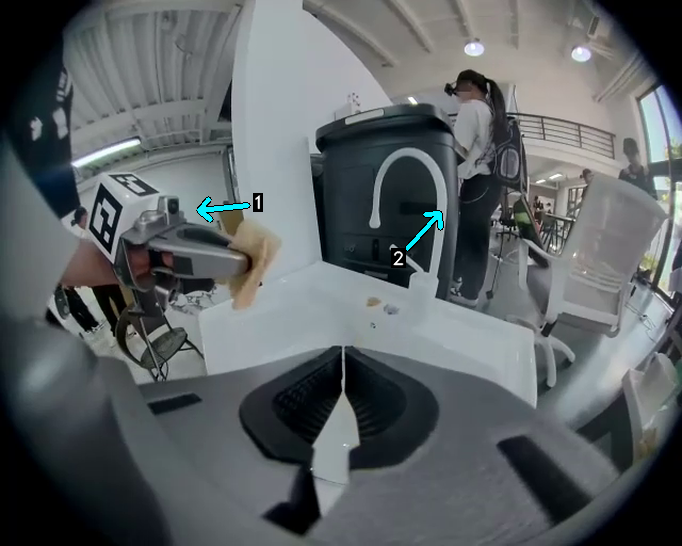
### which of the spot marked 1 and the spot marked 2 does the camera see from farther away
The spot marked 1

